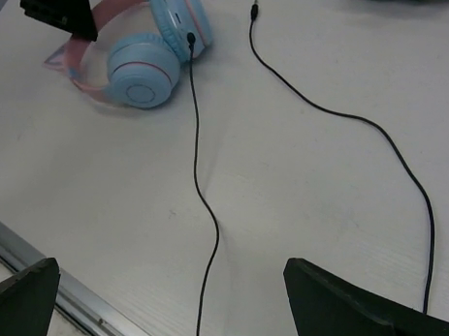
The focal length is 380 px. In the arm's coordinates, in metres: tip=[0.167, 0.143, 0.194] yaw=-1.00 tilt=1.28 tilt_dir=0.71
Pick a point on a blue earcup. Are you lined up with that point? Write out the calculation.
Blue earcup: at (142, 65)
Going straight down, the gripper lands at: (277, 320)
Error right in the picture ≈ -0.099 m
Error up in the picture ≈ 0.260 m
Picture right, in the arm's axes = (cos(yaw), sin(yaw)) = (cos(-1.00), sin(-1.00)) = (0.540, -0.841)
Picture up, in the arm's axes = (-sin(yaw), cos(yaw)) = (0.841, 0.540)
Move = error right × picture right + error up × picture up = -0.099 × (0.540, -0.841) + 0.260 × (0.841, 0.540) = (0.165, 0.224) m
New position = tip + move = (0.167, 0.143) + (0.165, 0.224) = (0.332, 0.367) m
Length of the move = √(0.165² + 0.224²) = 0.278 m
Lined up (within 0.02 m)? 0.278 ≥ 0.02, so no
